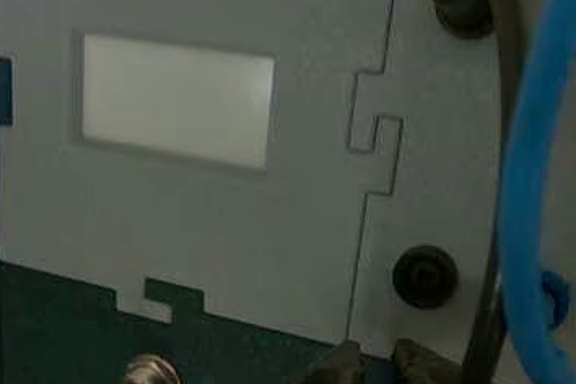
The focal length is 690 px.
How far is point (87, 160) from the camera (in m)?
0.17
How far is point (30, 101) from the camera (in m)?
0.17
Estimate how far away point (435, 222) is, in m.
0.14
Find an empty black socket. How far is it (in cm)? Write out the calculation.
Position in the image: (423, 275)
Endpoints: (392, 277), (459, 277)
Apparent span = 459 − 392 = 67 px
Real span ≈ 1.4 cm
Distance from the camera = focal length × real span / apparent span = 690 × 1.4 / 67 = 14.4 cm
